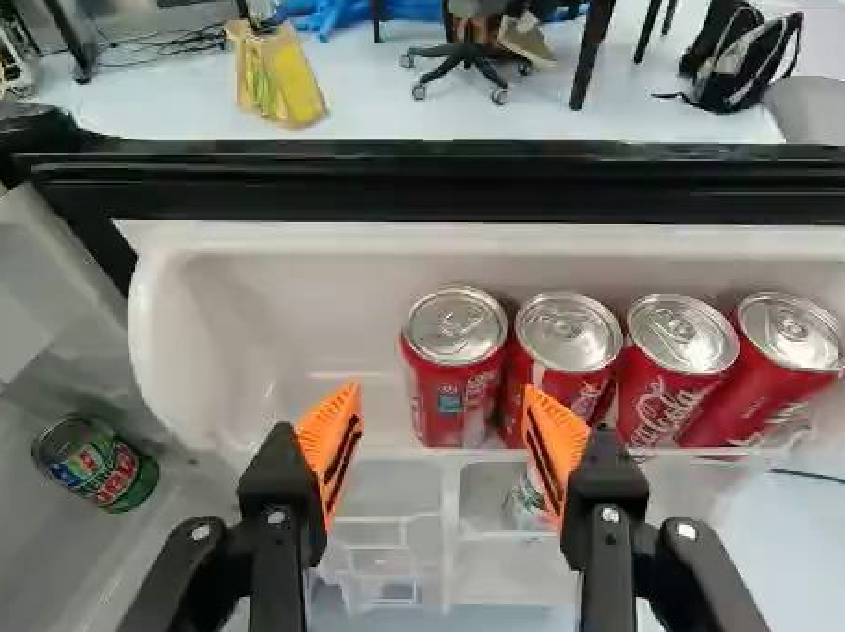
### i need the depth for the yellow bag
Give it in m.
about 1.817 meters

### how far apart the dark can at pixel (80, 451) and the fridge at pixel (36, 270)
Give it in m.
about 0.223 meters

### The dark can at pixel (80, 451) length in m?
about 0.120 meters

